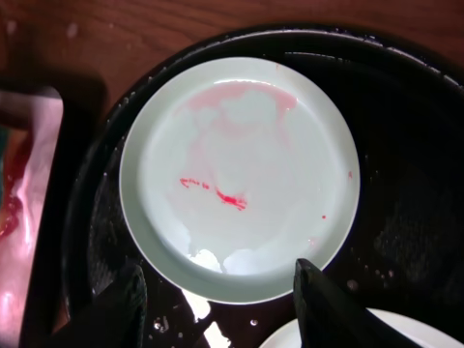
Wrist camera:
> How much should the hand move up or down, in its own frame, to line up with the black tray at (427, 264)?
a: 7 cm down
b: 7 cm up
a
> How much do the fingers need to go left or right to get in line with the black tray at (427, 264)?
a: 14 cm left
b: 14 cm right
b
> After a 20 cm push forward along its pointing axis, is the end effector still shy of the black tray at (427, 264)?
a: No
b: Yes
a
